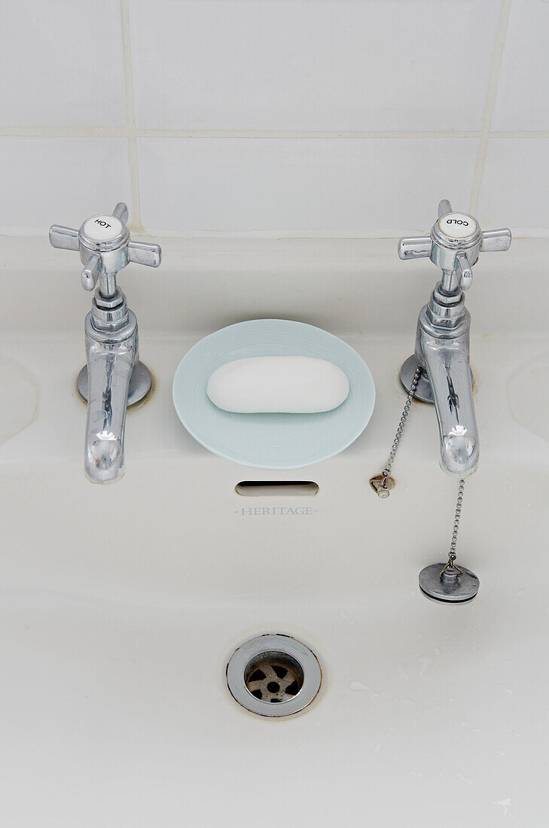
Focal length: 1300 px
**Question:** From the camera, how far is the chrome cold tap seen at (450, 331) (cm)?
**Answer:** approximately 79.7 centimetres

**Question:** Along the viewing direction, how far away is the metal pull chain seen at (385, 476) (cm)?
**Answer:** approximately 81.2 centimetres

**Question:** How far is the metal pull chain seen at (385, 476) away from the chrome cold tap seen at (450, 331) (cm)?
**Answer:** approximately 9.9 centimetres

**Question:** Quick check: how far is the tap spout seen at (108, 398) from pixel (541, 94) (cm)?
**Answer:** approximately 32.5 centimetres

**Question:** What is the Euclidean distance between pixel (194, 704) and the chrome fitting on basin seen at (107, 336) (cm)?
**Answer:** approximately 23.2 centimetres

**Question:** In this picture, how far from the camera is the tap spout seen at (108, 398) (cm)?
**Answer:** approximately 76.1 centimetres

